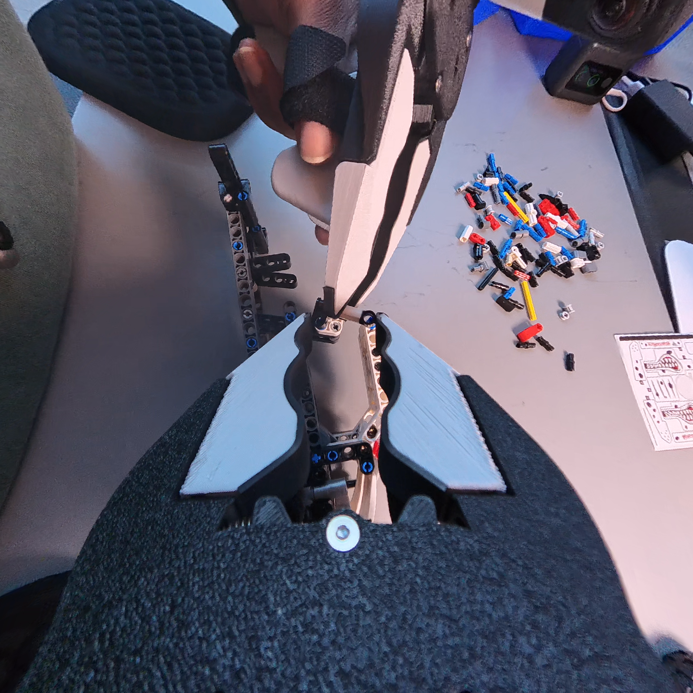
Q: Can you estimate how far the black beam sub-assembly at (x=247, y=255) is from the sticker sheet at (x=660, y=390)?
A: Roughly 379 mm
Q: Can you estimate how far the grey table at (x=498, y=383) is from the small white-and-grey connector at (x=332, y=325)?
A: Roughly 169 mm
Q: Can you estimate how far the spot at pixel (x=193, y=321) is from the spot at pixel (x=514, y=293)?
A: Roughly 280 mm
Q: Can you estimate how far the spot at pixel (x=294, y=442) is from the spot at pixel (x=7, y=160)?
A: Roughly 226 mm
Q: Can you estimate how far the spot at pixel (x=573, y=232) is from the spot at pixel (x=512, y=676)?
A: Roughly 385 mm
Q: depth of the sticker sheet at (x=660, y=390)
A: Roughly 273 mm
